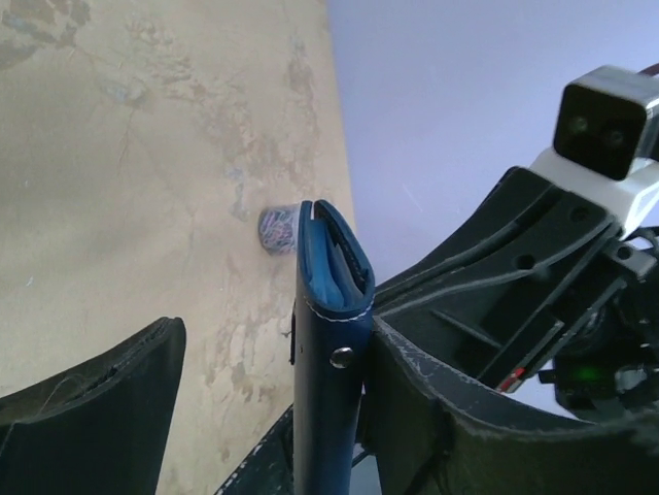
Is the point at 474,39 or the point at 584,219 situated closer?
the point at 584,219

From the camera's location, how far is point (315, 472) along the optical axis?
140mm

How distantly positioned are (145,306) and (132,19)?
0.740ft

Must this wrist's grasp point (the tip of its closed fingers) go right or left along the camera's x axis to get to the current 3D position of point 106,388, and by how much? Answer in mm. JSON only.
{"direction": "left", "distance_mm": 23}

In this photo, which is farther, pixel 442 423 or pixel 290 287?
pixel 290 287

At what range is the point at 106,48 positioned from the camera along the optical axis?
12.23 inches

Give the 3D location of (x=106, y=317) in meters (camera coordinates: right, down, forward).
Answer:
(-0.158, 0.049, 0.299)

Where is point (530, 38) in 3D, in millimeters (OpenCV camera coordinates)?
(287, -299, 658)

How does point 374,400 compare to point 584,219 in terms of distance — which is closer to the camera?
point 374,400

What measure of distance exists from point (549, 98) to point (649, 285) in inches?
19.68

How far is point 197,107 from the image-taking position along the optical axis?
40.4 cm

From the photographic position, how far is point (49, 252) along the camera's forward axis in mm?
262

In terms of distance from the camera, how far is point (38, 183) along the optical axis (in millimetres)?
257

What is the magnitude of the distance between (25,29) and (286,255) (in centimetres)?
35.4

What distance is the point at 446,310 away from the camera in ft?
0.66

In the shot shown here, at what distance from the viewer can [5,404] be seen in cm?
7.1

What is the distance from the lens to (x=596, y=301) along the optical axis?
0.21 metres

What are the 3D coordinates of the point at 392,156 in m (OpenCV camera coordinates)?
(0.106, -0.155, 0.766)

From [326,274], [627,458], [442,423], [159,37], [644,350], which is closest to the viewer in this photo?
[627,458]

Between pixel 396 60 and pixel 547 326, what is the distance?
0.62 metres

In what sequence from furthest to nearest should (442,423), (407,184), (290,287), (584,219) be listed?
(407,184) > (290,287) > (584,219) > (442,423)

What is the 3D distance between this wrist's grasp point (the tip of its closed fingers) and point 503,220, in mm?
127

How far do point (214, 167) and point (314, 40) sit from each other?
350mm

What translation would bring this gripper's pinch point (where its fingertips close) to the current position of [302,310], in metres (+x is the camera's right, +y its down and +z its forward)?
(0.012, -0.010, -0.030)

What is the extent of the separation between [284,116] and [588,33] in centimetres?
43.4

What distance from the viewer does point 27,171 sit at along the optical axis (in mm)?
251

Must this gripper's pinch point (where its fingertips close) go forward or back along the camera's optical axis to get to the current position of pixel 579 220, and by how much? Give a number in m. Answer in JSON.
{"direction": "forward", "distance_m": 0.060}
